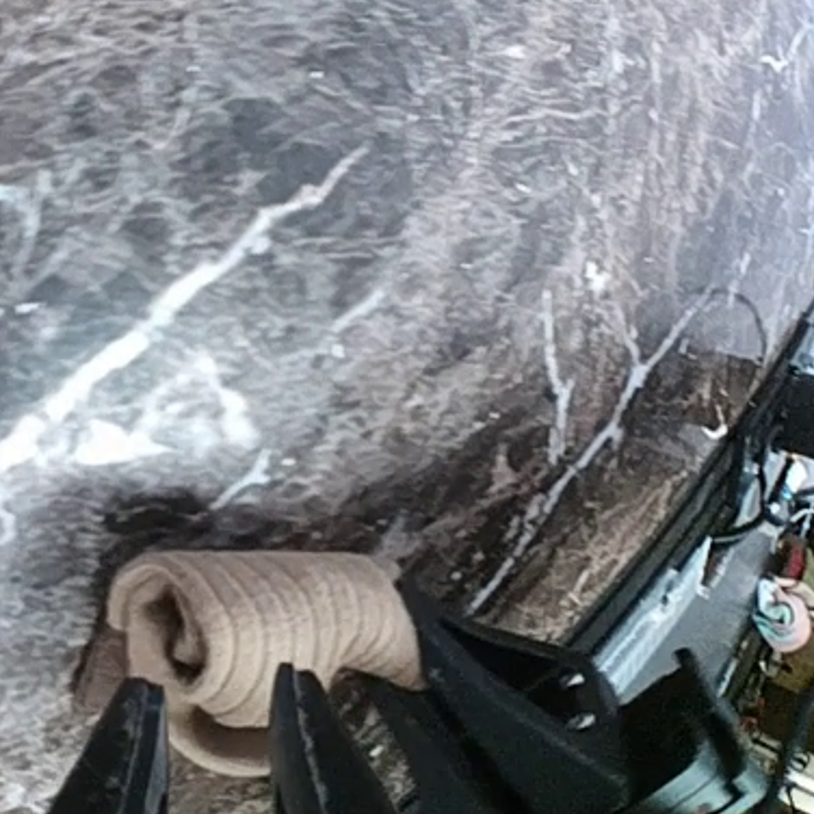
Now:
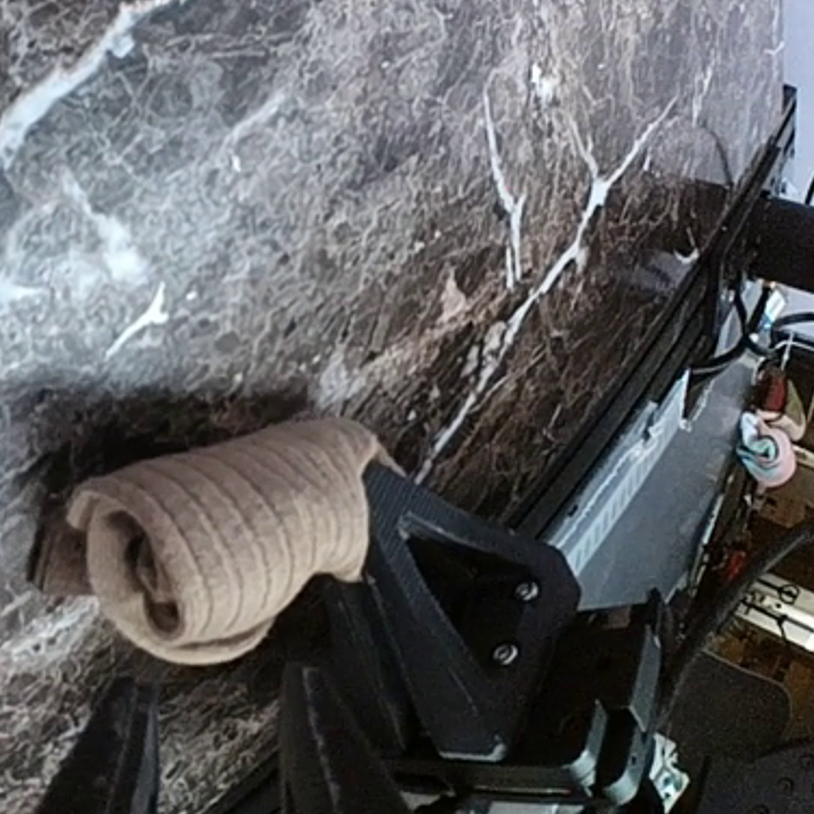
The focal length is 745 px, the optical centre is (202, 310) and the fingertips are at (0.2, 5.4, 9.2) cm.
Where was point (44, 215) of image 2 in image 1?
[180, 385]
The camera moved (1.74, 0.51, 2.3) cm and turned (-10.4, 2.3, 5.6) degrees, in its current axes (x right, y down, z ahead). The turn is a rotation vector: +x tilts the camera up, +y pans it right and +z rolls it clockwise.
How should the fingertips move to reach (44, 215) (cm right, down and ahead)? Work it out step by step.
Same point in image 1: (180, 385)
Lens distortion: small
Corrected for the turn = (180, 385) rotated by (10.4, -2.3, -5.6) degrees = (151, 253)
Parallax in x = 151 − 44 = 107 px
Pixels from centre = 151 − 202 = -51 px
Depth = (focal length × move right − pixels from centre × move ahead) ÷ parallax = (745 × 1.74 − (-51) × 2.3) ÷ 107 = (1296.3 − (-117.3)) ÷ 107 = 1413.6 ÷ 107 = 13.2 cm
Right of the camera = (x − centre x) × depth ÷ focal length = (44 − 202) × 13.2 ÷ 745 = -2.8 cm
Down from the camera = (y − centre y) × depth ÷ focal length = (215 − 310) × 13.2 ÷ 745 = -1.7 cm
From the fingertips = (right, down, depth) − fingertips = (-2.8, -1.7, 13.2) − (0.2, 5.4, 9.2) = (-3.0, -7.1, 4.0) cm
Is that point where the fingertips would close? no
